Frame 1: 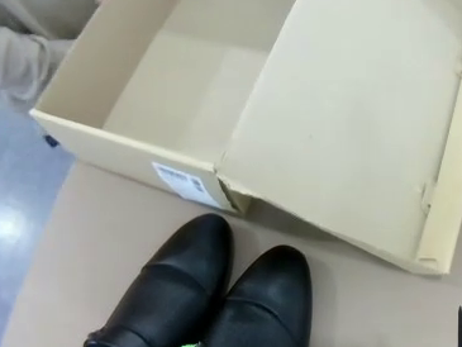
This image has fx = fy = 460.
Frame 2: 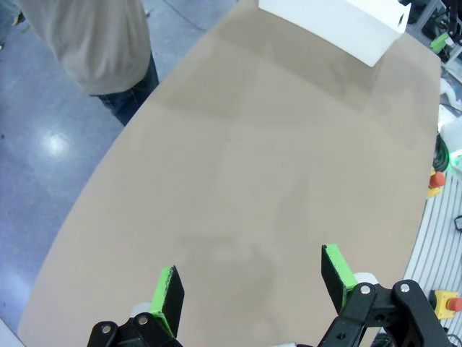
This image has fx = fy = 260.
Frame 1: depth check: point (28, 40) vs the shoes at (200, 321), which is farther Point (28, 40).
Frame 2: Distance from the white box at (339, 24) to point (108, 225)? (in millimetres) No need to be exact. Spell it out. Six hundred thirty-one millimetres.
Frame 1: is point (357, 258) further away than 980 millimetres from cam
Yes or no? No.
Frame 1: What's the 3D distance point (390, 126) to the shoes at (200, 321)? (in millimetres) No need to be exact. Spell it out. Two hundred fifty-eight millimetres.
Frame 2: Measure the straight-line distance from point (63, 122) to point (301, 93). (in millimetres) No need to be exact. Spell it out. One thousand five hundred thirty-nine millimetres.
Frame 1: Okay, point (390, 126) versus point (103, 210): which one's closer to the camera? Point (390, 126).
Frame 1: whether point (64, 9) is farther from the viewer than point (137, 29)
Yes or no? Yes.
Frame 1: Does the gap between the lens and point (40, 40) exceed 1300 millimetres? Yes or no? No.
